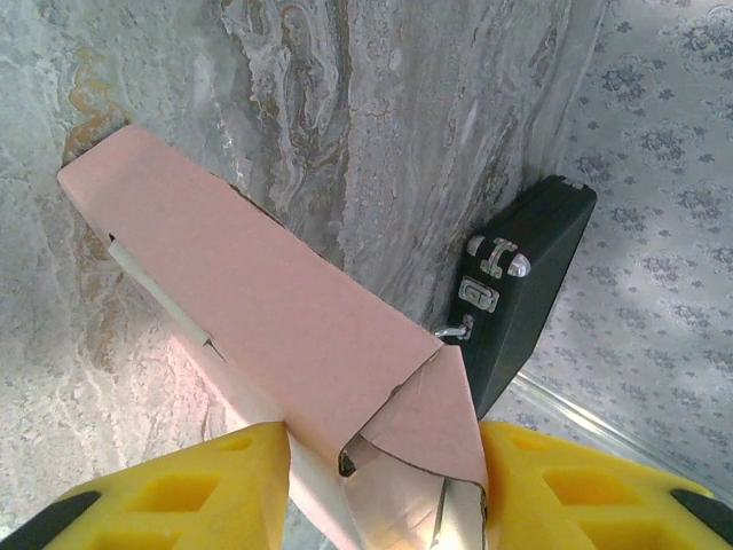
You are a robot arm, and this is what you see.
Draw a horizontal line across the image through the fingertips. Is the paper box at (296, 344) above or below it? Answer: The paper box at (296, 344) appears above the fingertips in the image.
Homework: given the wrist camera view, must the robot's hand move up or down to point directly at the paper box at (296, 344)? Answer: Seen from the hand camera, aiming at the paper box calls for a shift up.
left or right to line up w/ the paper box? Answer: Horizontally, the paper box is offset from the gripper to the left.
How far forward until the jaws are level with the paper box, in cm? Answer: Along the gripper's pointing direction, the paper box lies ahead of the fingertips by 0.6 cm.
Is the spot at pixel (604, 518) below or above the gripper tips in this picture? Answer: The spot at pixel (604, 518) appears below the gripper tips in the picture.
